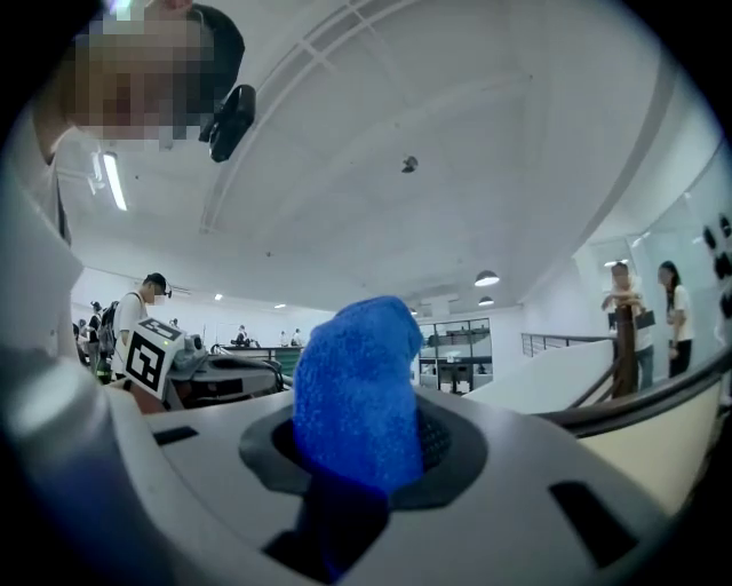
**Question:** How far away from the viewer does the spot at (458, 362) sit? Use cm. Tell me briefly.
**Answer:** In this image, the depth of the spot at (458, 362) is roughly 629.5 centimeters.

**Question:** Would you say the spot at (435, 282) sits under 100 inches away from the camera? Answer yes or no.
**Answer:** No

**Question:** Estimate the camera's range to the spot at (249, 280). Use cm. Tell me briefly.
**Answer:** Seen from the camera, the spot at (249, 280) lies at a depth of 356.1 centimeters.

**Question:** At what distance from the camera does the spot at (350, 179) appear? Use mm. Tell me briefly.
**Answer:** Along the camera's viewing axis, the spot at (350, 179) is 2353 millimeters out.

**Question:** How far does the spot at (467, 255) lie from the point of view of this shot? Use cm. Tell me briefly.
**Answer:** The distance from the camera to the spot at (467, 255) is 400.0 centimeters.

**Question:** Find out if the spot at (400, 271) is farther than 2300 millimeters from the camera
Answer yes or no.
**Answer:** Yes

